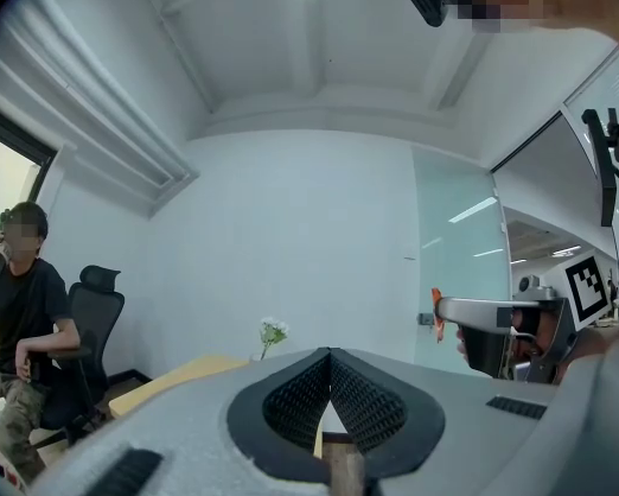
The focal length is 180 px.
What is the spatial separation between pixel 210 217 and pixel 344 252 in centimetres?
110.4

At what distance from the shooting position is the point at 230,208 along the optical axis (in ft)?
4.544

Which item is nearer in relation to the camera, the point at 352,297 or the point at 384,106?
the point at 352,297

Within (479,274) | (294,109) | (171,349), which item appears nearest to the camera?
(479,274)

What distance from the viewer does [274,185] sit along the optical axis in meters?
1.379

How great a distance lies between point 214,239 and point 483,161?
2.579m

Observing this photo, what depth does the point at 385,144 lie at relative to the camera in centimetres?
136.1

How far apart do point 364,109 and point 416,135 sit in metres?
0.627

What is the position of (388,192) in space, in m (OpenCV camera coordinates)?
(0.588, -0.427, 1.252)

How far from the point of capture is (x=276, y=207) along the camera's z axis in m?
1.331

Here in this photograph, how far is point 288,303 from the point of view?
3.801 ft

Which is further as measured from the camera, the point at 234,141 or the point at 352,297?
the point at 234,141

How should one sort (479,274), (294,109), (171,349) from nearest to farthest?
(479,274)
(171,349)
(294,109)

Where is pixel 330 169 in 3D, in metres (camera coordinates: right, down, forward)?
(0.155, -0.626, 1.355)

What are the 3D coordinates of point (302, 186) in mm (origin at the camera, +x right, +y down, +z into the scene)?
(-54, -468, 1345)

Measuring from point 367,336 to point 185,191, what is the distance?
1948mm

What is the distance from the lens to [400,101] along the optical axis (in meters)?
1.619

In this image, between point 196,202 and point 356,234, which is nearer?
point 356,234

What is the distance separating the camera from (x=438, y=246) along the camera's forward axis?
3.624 feet

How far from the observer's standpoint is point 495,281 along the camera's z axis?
967 mm

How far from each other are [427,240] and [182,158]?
80.16 inches

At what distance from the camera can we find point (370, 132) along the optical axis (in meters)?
1.590

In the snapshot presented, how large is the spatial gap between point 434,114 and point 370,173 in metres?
1.415
